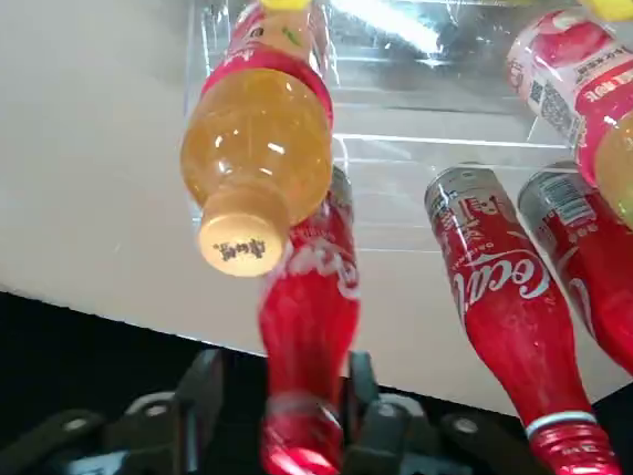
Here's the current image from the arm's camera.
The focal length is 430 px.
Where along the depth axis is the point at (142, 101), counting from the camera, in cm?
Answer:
41.6 centimeters.
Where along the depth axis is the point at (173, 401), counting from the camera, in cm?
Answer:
11.1 centimeters.
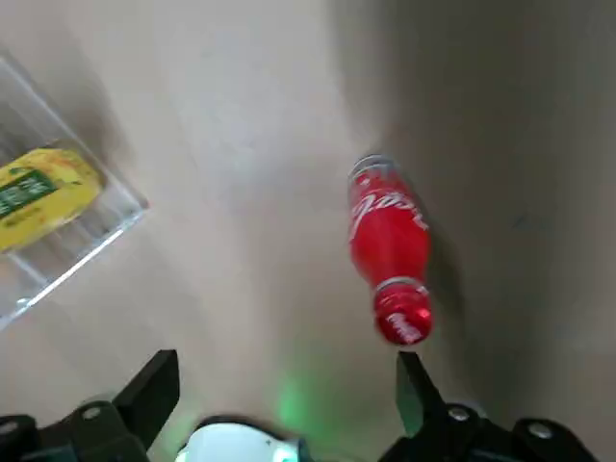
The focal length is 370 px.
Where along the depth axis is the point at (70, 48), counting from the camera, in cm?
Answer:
30.2 centimeters.
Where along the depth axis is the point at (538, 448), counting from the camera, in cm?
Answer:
8.3 centimeters.
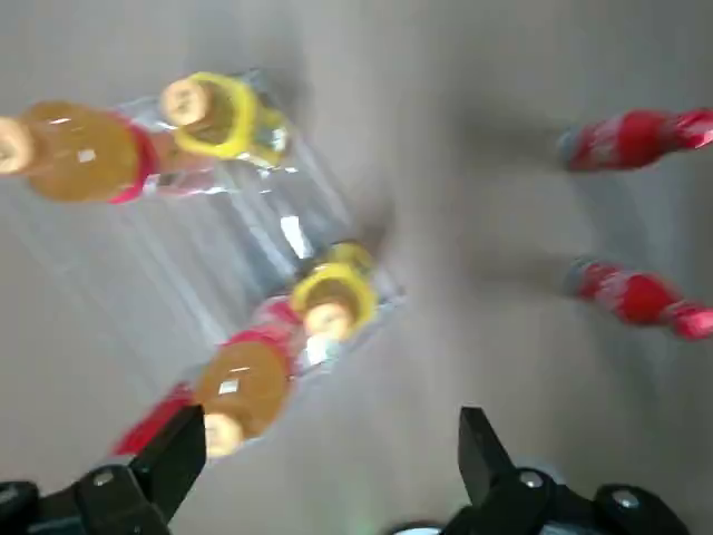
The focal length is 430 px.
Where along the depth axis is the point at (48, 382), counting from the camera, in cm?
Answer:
57.7 centimeters.
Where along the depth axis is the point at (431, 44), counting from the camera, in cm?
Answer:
47.4 centimeters.
